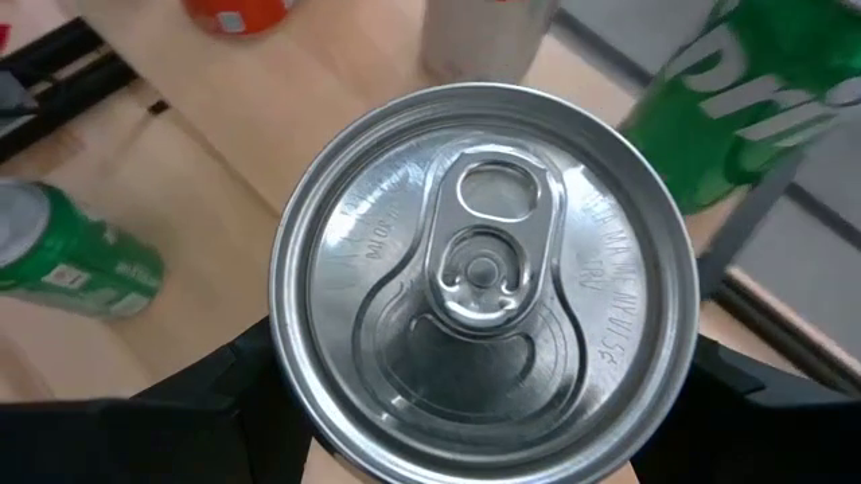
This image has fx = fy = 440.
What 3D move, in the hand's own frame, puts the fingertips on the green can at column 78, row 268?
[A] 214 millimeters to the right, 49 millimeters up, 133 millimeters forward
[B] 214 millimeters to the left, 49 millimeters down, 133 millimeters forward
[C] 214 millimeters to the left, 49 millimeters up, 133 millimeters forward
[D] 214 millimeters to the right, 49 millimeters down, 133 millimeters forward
B
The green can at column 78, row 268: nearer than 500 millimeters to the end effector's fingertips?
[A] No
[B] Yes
B
